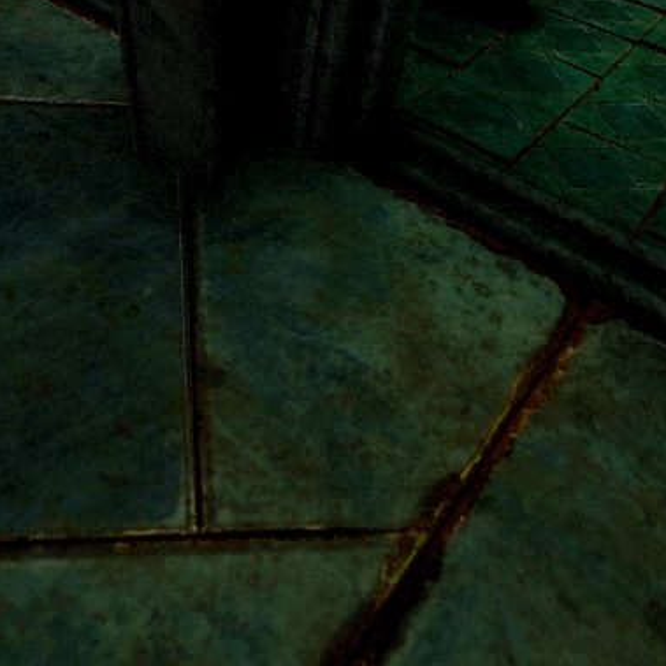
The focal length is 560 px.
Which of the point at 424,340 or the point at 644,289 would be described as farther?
the point at 644,289

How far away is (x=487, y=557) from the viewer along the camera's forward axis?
1.85m

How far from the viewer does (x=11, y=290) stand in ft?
7.16

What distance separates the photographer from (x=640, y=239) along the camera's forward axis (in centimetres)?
299

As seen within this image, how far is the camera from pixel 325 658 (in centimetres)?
158

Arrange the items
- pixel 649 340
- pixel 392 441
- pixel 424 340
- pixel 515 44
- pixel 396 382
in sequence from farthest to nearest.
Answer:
pixel 515 44 → pixel 649 340 → pixel 424 340 → pixel 396 382 → pixel 392 441

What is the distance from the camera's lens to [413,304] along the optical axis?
2.51m

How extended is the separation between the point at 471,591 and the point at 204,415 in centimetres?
105

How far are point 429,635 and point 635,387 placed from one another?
137 centimetres

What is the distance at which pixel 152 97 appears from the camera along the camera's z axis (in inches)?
102

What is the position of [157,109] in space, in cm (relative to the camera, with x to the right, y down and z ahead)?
(-84, -104, 263)

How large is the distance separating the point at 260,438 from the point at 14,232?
1.47m

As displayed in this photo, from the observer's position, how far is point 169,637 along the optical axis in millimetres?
1528

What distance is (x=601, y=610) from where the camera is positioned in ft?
5.95

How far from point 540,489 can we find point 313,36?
7.04ft

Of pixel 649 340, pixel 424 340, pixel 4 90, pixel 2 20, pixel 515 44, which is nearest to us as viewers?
pixel 424 340

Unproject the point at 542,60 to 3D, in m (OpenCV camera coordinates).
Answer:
(1.57, -2.07, 4.60)

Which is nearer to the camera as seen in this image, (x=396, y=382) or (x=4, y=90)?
(x=396, y=382)

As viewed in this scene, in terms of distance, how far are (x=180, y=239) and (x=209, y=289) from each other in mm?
329

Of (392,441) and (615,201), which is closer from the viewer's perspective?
(392,441)

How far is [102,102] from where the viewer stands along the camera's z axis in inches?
122

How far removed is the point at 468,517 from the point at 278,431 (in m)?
0.71

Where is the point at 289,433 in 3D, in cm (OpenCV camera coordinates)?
(-17, 37, 201)
